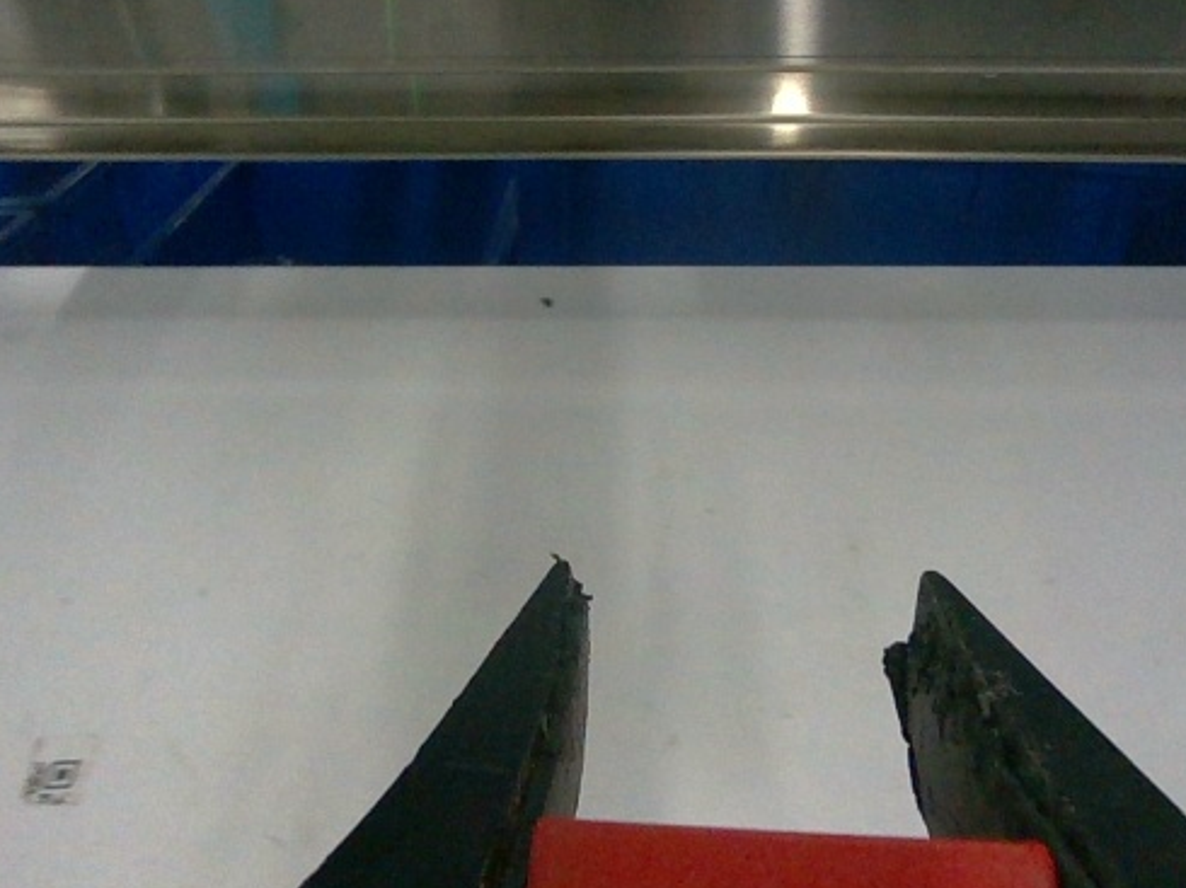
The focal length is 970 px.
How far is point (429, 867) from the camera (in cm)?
6.3
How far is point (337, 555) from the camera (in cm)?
33.1
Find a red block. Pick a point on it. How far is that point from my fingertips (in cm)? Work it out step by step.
Where the fingertips would meet: at (743, 602), depth ≈ 10.1 cm
Red block: at (606, 881), depth ≈ 6.3 cm
Forward = object depth − fingertip depth = 6.3 − 10.1 = -3.8 cm
Right of the fingertips ≈ -1.2 cm
Down from the fingertips ≈ 0.9 cm
Distance = √(forward² + right² + down²) = √((-3.8)² + (-1.2)² + 0.9²) = 4.1 cm
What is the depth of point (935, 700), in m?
0.09
